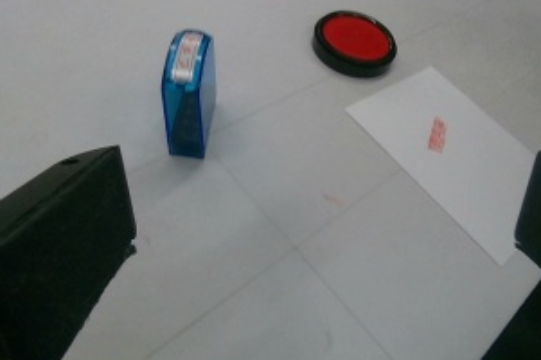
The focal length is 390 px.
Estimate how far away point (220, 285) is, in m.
0.193
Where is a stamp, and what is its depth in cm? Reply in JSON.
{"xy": [187, 92], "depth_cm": 19.3}
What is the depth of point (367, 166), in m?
0.256
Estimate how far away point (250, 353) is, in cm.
17.9
